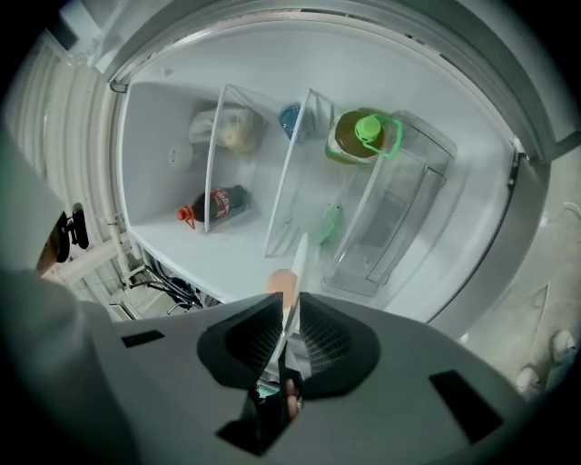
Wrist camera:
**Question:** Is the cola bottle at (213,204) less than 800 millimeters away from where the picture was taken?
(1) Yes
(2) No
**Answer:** 1

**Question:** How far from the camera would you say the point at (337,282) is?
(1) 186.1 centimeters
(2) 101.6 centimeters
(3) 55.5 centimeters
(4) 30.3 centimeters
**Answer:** 4

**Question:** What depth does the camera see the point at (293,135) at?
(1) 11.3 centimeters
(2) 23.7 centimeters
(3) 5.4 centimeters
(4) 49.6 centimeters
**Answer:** 2

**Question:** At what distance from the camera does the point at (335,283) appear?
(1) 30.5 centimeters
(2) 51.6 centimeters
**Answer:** 1

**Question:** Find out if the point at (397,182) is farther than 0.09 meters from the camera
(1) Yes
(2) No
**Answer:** 1

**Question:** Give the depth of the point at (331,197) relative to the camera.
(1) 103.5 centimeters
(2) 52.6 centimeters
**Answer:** 2

